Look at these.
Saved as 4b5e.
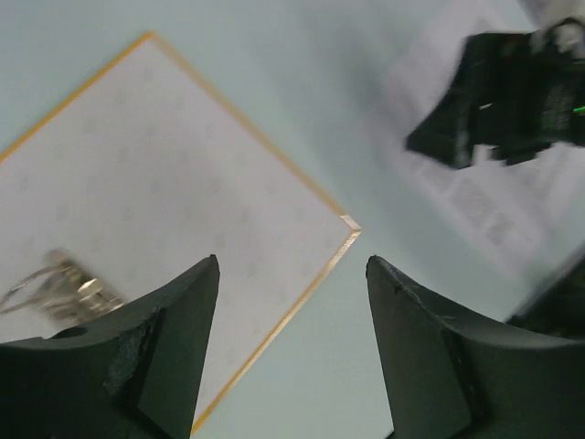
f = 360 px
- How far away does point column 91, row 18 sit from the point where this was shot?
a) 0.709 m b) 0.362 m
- b
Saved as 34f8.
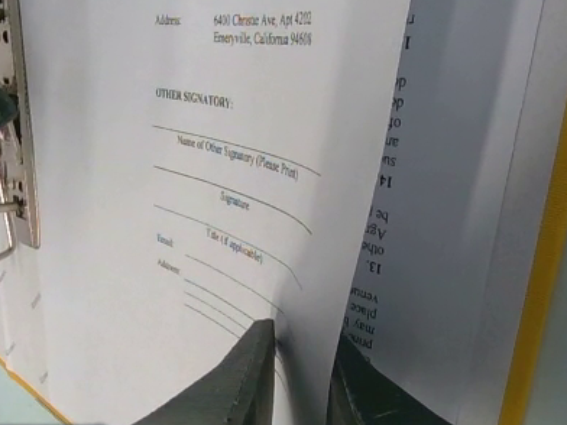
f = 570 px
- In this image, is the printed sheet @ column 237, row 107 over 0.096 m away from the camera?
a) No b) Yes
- b
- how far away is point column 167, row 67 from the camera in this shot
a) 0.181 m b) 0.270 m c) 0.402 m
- a
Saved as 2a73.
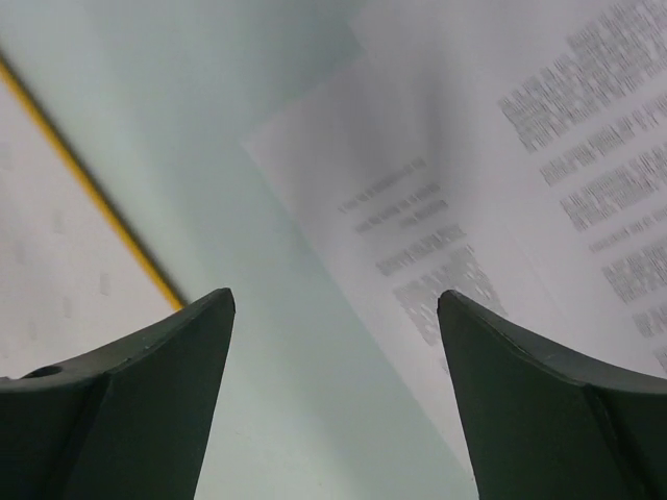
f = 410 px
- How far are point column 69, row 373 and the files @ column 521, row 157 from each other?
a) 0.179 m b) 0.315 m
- a
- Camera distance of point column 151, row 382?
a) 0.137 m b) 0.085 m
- b
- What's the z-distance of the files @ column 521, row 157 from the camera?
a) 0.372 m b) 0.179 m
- b
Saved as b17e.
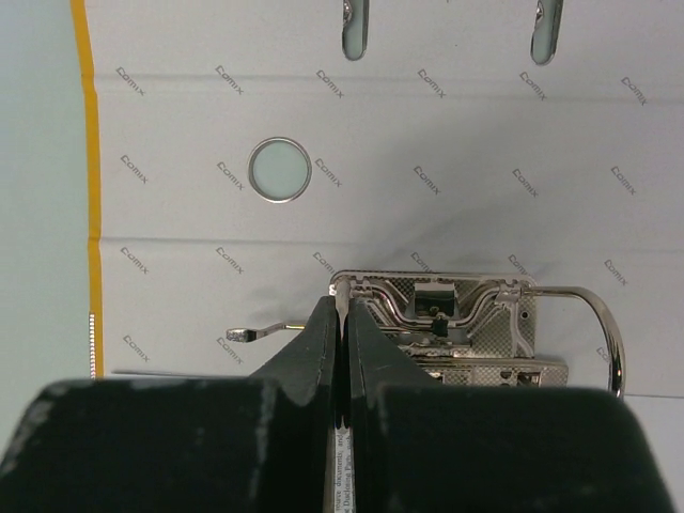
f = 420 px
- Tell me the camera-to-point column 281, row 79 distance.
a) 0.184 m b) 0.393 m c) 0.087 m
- a
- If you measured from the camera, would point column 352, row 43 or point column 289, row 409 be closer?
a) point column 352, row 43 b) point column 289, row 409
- b
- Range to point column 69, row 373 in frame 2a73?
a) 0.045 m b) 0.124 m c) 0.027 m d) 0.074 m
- d
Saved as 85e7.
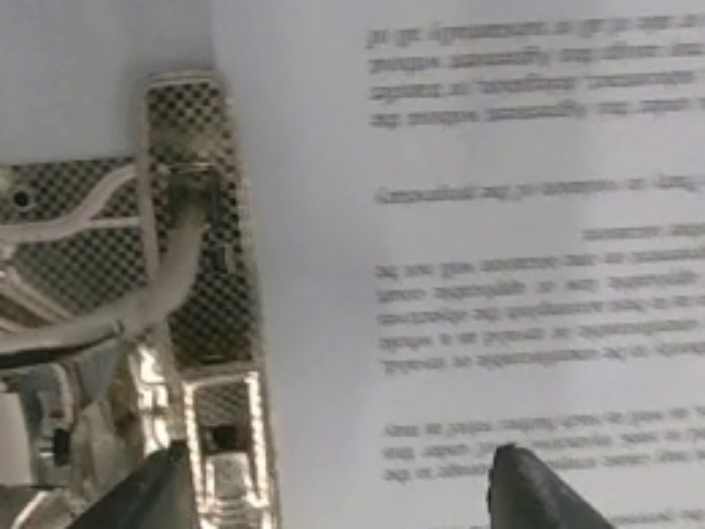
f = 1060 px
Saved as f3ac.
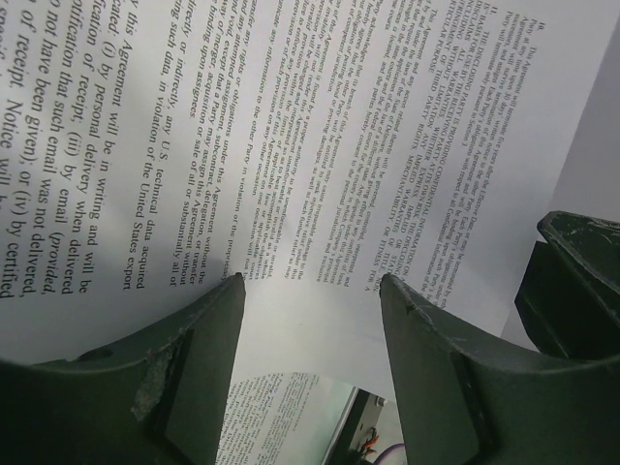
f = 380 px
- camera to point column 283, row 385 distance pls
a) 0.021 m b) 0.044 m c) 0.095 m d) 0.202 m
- d
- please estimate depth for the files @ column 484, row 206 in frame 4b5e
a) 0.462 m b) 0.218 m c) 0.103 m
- a
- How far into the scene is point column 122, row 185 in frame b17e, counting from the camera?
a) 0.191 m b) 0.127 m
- a
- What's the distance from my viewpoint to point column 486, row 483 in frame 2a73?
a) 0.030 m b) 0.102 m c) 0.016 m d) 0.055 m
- b
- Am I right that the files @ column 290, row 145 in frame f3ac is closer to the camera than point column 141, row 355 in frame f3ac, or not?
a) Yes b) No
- b
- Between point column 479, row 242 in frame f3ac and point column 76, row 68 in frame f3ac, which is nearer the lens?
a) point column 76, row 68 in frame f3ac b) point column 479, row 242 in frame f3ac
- a
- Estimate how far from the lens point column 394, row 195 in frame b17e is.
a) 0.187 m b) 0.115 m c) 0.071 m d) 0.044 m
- a
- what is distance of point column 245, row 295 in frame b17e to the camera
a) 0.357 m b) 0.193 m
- b
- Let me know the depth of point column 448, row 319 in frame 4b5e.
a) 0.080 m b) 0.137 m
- a
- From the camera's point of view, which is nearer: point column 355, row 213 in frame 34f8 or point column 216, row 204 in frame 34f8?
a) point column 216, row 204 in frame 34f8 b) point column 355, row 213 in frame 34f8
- b
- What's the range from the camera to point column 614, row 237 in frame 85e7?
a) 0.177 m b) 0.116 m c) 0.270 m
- a
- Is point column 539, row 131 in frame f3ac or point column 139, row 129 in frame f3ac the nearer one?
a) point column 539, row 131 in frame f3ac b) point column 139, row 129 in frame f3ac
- b
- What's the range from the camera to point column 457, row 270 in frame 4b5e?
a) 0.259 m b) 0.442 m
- b
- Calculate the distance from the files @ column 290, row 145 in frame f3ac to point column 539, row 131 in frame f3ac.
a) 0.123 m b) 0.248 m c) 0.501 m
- a
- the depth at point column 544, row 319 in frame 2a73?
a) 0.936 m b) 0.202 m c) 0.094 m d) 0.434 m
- b
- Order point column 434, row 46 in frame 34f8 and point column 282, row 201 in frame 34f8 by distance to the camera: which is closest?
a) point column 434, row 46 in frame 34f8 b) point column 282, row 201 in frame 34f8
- a
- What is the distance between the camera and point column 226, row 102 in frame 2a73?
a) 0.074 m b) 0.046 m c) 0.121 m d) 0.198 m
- d
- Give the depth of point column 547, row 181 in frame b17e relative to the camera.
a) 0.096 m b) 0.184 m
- b
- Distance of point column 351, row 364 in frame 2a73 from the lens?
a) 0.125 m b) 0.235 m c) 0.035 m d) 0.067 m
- b
